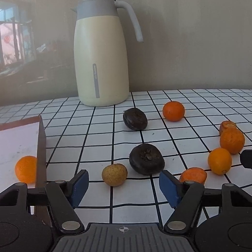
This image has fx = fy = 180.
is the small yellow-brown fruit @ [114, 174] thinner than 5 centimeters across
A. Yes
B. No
A
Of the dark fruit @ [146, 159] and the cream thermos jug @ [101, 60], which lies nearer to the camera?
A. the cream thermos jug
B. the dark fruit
B
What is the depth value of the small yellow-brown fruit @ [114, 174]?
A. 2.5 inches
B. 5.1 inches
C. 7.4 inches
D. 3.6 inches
C
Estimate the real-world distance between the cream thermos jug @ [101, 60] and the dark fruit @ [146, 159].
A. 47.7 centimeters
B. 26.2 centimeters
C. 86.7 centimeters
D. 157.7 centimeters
B
